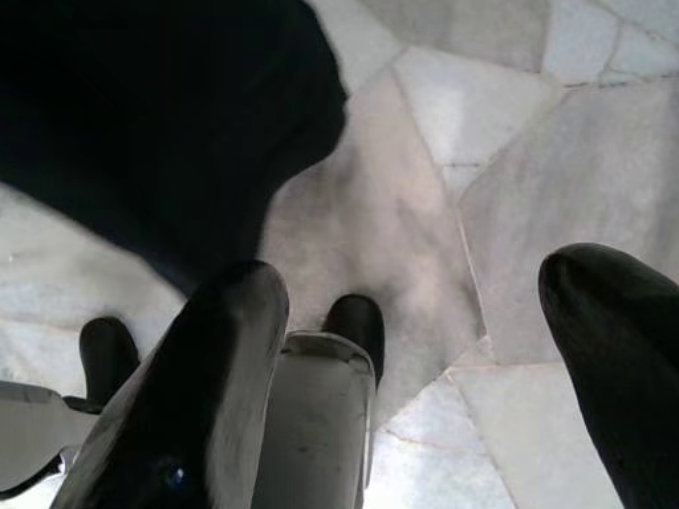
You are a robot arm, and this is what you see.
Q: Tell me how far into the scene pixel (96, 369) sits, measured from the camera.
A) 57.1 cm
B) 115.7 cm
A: A
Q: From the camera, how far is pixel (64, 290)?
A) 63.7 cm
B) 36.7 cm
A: A
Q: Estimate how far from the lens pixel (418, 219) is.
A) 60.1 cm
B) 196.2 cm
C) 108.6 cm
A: A
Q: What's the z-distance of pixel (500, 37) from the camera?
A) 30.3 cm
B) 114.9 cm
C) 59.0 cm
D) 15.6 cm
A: C
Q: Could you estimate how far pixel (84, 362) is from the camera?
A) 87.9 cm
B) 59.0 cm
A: B
